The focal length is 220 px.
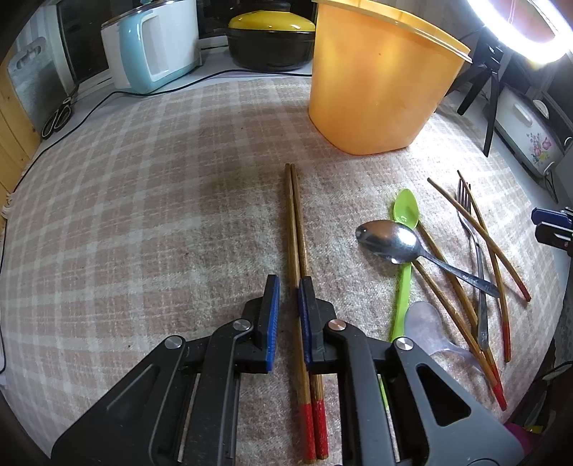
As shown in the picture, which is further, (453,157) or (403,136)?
(453,157)

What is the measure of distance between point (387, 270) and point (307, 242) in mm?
62

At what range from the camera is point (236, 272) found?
0.450ft

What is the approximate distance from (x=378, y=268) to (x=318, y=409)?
10.4 cm

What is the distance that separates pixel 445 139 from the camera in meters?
0.25

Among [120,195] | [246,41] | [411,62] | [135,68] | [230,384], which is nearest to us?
[230,384]

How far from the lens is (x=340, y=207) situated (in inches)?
6.65

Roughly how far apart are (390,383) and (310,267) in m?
0.09

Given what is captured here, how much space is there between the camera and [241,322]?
0.08 meters

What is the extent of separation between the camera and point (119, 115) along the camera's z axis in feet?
0.71

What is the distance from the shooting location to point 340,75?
0.14 metres

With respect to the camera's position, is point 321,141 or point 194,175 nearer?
point 194,175

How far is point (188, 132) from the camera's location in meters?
0.20

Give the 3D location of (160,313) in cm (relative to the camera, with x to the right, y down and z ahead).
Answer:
(-8.1, 5.5, 11.7)

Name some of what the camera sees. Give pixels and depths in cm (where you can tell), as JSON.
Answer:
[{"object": "green plastic spoon", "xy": [406, 207], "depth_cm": 16.8}, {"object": "clear plastic spoon", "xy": [426, 323]}, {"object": "checked cloth", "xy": [143, 215], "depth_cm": 14.9}, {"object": "metal spoon", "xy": [389, 241], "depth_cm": 14.6}]

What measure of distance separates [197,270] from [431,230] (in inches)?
7.55

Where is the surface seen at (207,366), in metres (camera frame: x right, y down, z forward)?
(-0.025, 0.043, 0.056)

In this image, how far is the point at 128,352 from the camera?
3.94 inches
